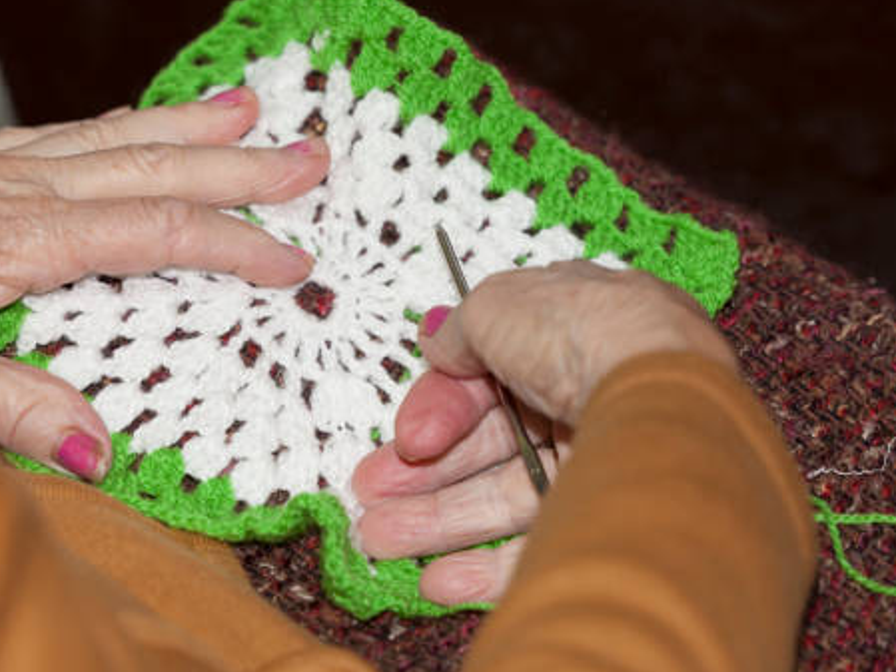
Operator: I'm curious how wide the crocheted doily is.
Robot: 172 millimetres
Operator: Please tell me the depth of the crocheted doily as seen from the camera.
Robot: Estimated at 564 millimetres.
